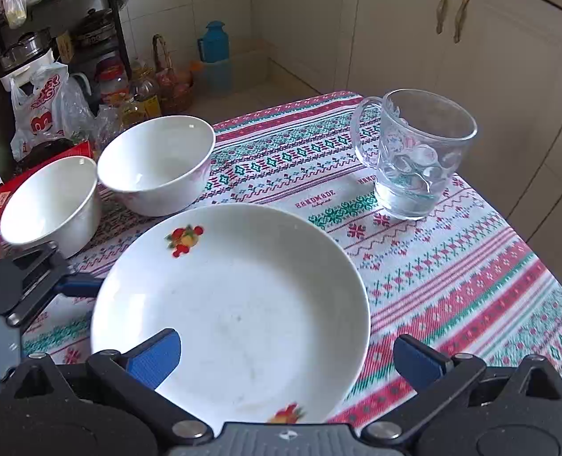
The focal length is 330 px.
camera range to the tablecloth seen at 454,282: 24 centimetres
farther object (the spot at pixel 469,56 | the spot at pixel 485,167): The spot at pixel 485,167
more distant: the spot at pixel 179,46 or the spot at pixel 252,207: The spot at pixel 179,46
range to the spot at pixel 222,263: 25 centimetres
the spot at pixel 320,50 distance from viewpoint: 119 centimetres
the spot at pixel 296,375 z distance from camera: 20 centimetres
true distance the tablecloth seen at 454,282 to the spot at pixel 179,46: 171 centimetres
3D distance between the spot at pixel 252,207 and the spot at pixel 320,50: 119 centimetres
